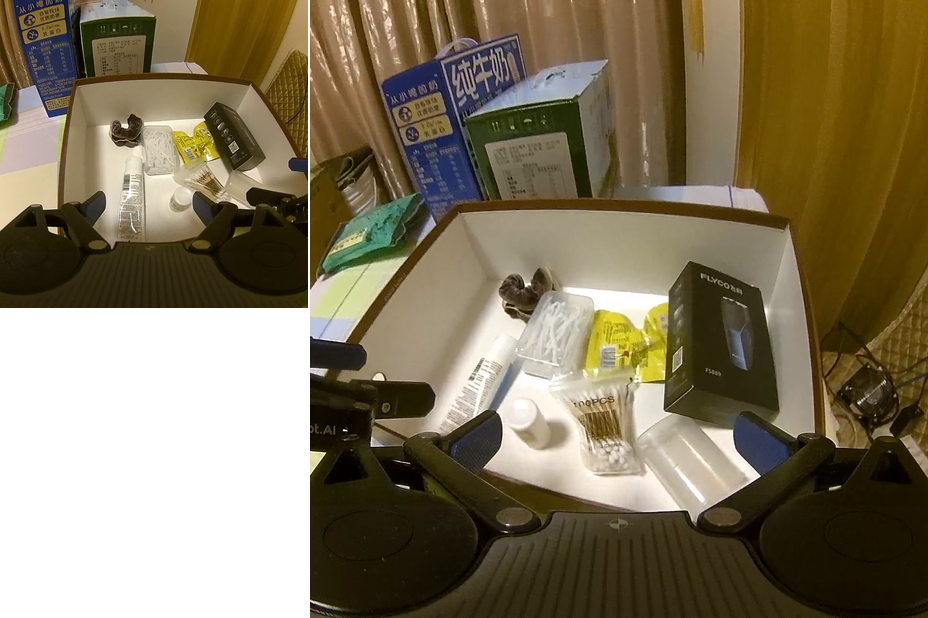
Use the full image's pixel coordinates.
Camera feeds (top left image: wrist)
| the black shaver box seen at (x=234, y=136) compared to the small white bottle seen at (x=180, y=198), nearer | small white bottle |
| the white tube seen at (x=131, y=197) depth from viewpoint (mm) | 255 |
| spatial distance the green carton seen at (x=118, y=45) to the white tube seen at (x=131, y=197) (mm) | 250 |
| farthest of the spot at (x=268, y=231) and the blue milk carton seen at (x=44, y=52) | blue milk carton seen at (x=44, y=52) |
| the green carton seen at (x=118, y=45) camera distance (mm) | 256 |
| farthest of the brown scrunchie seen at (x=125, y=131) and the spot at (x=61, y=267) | brown scrunchie seen at (x=125, y=131) |
